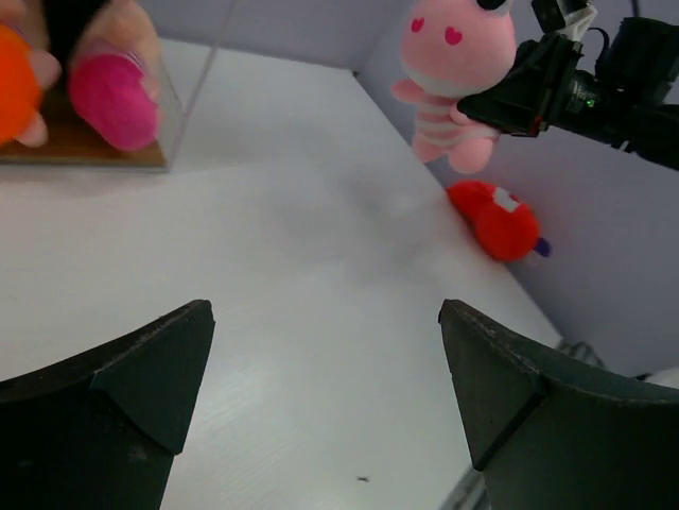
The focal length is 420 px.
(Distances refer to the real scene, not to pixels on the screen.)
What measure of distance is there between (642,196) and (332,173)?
50.9cm

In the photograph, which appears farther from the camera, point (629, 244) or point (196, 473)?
point (629, 244)

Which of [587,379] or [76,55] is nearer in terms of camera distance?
[587,379]

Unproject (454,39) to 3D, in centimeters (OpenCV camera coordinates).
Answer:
(10.5, -20.8, 38.7)

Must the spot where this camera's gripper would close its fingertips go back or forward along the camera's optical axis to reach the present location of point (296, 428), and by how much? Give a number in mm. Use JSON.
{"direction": "forward", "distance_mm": 220}

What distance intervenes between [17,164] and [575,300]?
2.797 feet

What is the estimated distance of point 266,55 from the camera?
0.72m

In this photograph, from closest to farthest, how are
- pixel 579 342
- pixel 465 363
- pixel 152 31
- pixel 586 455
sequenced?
pixel 586 455 → pixel 465 363 → pixel 152 31 → pixel 579 342

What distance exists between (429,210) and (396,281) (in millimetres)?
208

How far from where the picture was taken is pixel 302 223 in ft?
1.74

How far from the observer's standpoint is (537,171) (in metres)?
0.77

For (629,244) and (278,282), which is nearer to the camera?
(278,282)

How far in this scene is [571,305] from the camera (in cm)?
78.4

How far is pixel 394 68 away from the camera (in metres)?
0.95

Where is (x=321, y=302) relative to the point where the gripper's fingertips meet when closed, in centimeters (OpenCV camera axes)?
(-1.7, 3.0, 32.1)

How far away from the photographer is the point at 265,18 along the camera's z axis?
657mm

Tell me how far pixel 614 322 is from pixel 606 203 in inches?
8.48

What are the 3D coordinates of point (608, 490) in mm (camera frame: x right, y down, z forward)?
(40, 34, 62)

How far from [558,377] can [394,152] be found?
28.84 inches

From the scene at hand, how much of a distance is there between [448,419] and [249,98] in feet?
1.73

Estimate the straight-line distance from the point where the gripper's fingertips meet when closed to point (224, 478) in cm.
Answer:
24.0

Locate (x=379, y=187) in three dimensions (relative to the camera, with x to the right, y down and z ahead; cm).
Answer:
(6.0, -11.9, 67.5)

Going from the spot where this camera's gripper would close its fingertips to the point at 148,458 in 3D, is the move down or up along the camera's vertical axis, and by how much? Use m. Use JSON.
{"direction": "down", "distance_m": 0.032}

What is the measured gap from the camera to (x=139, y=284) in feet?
1.22

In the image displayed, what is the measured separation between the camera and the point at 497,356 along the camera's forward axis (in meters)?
0.10

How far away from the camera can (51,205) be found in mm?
370

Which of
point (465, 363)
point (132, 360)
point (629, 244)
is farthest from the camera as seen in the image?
point (629, 244)
